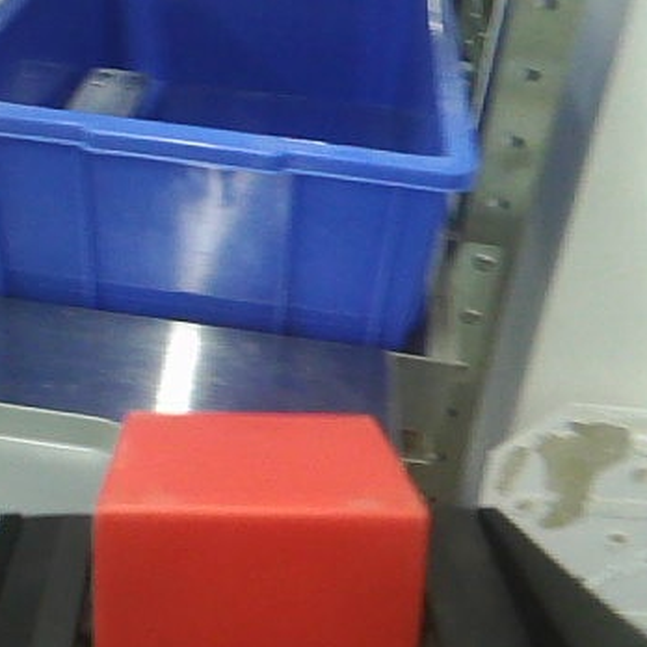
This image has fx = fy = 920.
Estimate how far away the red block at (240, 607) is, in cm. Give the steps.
True span ~ 3.2 cm
Edge pixels: (95, 607), (421, 607)
Span in the image = 421 - 95 = 326 px
Distance = focal length * true span / span in the image = 920 * 3.2 / 326 = 9.0 cm
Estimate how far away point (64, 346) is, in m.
0.595
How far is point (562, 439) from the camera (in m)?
0.901
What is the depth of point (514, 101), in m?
0.685
